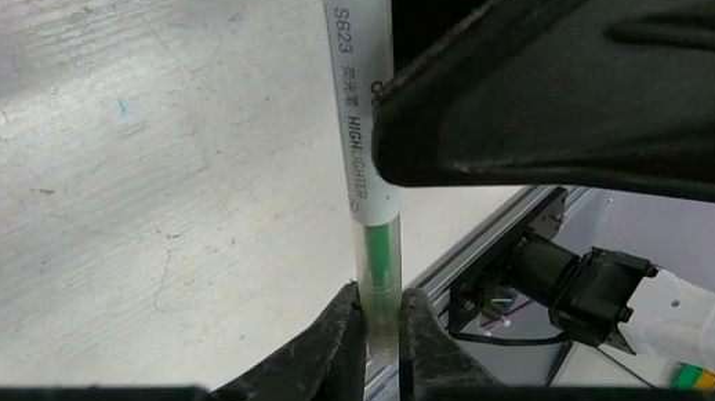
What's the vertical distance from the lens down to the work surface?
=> 198 mm
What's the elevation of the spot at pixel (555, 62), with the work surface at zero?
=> 169 mm
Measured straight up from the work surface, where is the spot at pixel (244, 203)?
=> 0 mm
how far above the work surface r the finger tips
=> 126 mm
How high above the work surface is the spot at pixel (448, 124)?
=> 161 mm
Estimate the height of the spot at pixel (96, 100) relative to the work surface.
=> 0 mm
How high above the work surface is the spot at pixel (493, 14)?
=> 161 mm
